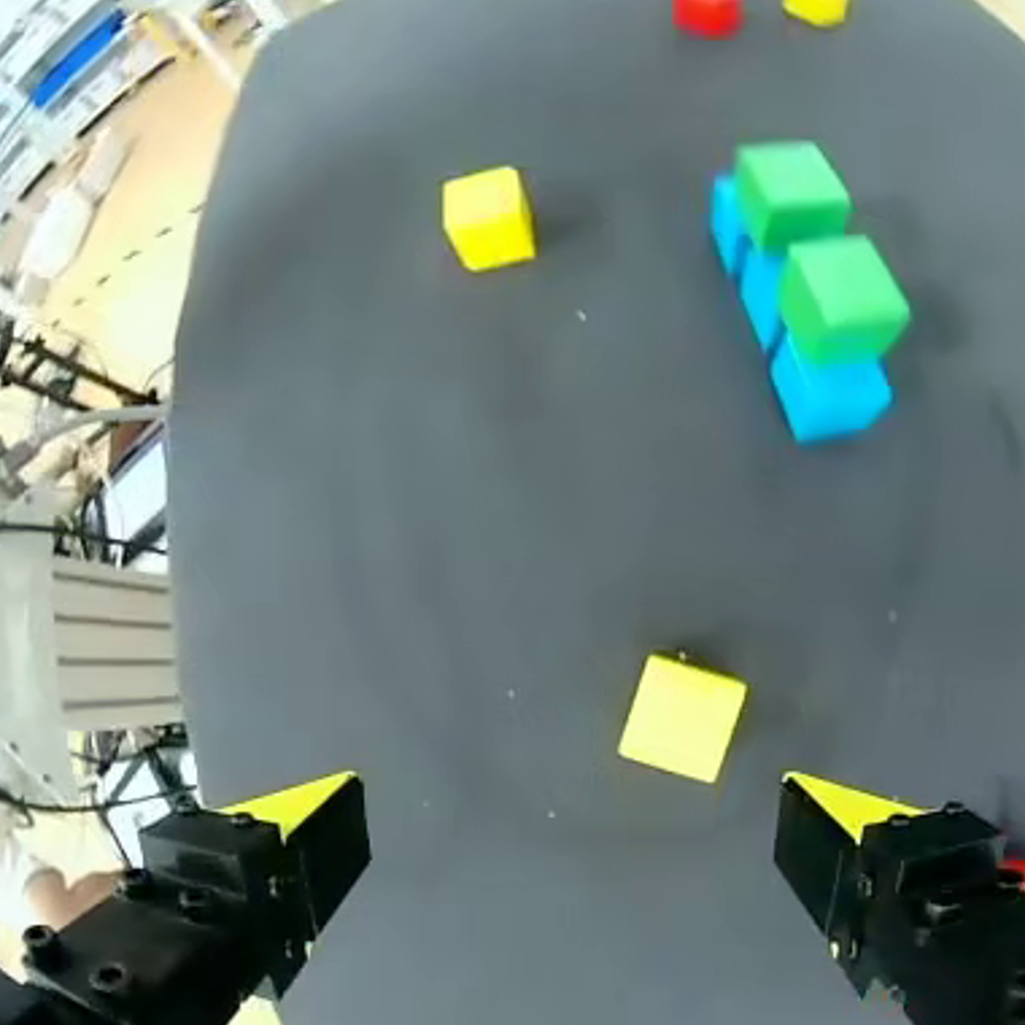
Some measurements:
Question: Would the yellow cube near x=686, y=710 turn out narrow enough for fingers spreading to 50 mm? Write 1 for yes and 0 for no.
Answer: 1

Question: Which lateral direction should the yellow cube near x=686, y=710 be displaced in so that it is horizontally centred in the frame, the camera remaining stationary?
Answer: left

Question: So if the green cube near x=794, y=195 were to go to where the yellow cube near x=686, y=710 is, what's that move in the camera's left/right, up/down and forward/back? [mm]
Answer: 38 mm to the left, 160 mm down, 16 mm forward

